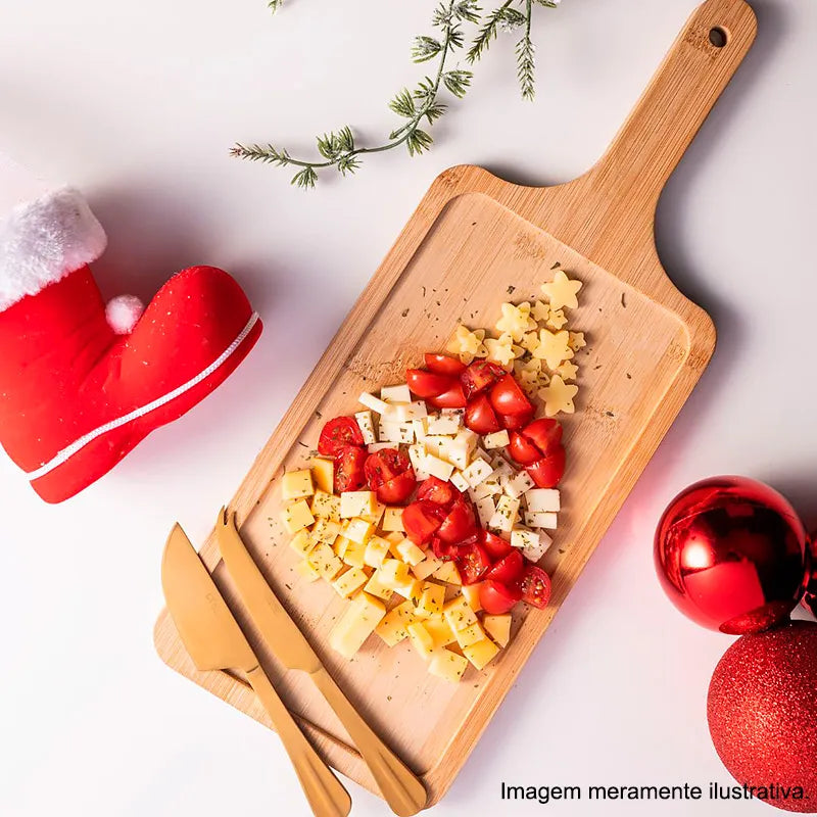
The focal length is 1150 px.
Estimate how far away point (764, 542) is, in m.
0.446
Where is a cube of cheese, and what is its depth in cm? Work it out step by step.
Pixel: (356, 624)
Edge pixels: (336, 651), (376, 598)
Apparent size = sqrt((376 - 336)^2 + (651 - 598)^2) = 66 px
Physical size: about 2.9 cm
Depth = focal length * physical size / apparent size = 1150 * 2.9 / 66 = 50.5 cm
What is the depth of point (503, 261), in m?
0.508
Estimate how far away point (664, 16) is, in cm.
50.3
